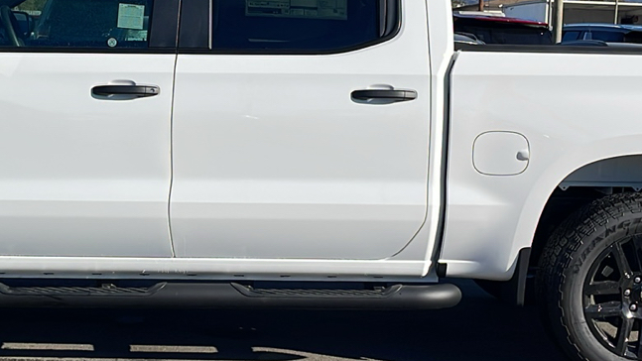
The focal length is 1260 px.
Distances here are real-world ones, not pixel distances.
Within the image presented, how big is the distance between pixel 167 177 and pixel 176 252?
1.13 feet

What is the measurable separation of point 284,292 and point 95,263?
2.73ft

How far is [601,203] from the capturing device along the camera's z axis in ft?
19.1

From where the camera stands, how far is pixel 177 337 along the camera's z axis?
6529 mm

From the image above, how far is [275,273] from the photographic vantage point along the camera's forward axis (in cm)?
557

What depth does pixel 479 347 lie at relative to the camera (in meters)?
6.66

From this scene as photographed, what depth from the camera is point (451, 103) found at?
18.2 ft

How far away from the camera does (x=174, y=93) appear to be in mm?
5387

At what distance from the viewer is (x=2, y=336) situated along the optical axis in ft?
20.8

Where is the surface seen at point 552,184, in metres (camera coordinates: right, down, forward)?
(1.02, 0.02, 5.67)

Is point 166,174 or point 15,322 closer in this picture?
point 166,174

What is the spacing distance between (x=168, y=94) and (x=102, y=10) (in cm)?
51

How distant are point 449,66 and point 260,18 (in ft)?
2.81

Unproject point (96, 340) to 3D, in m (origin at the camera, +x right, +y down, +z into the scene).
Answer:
(-1.14, 0.81, 6.36)

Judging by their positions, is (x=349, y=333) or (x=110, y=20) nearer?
(x=110, y=20)

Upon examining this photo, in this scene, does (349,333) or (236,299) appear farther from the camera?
(349,333)

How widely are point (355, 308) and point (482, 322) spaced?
1.83 meters

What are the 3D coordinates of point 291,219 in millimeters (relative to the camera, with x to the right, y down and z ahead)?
(-131, 170, 5483)

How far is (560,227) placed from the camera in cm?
586

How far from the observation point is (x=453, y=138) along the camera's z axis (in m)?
5.57

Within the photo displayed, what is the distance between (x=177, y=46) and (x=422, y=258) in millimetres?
1439
